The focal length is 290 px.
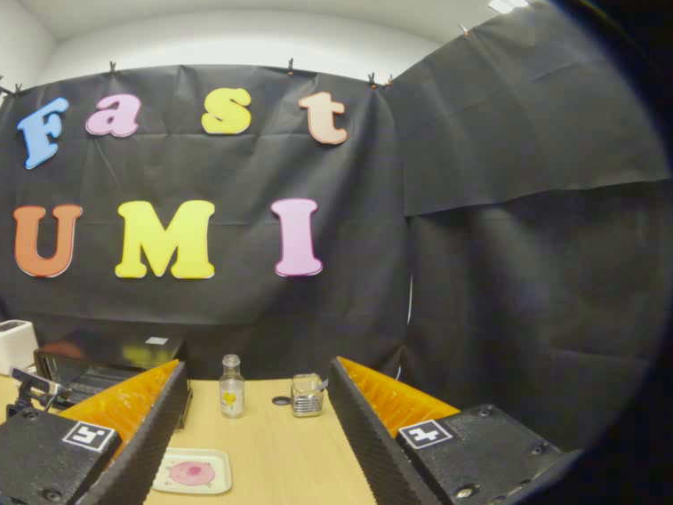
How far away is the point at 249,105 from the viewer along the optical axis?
0.997 m

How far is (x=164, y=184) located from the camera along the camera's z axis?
0.869m

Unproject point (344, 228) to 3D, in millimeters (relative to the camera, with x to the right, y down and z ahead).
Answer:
(34, -107, 1128)

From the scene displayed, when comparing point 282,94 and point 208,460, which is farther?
point 282,94

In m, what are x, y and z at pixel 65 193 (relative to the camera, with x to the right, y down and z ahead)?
(-0.959, -0.260, 0.672)

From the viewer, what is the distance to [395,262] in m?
1.159

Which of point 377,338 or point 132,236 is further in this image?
point 377,338

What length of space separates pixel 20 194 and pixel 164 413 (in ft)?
4.068

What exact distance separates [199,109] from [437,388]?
4.992 feet

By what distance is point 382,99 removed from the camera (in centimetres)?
120.8

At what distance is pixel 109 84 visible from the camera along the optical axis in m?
0.718

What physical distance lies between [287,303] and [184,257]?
0.418 m

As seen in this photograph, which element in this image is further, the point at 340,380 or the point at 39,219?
the point at 39,219

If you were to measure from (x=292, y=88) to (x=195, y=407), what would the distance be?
1.394 m

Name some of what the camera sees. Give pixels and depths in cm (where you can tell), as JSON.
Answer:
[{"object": "plate", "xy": [193, 471]}, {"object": "oven", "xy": [108, 358], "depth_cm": 42.5}]

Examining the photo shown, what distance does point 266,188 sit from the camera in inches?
40.06

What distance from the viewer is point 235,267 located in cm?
96.4

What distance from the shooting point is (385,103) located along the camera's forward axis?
3.964ft
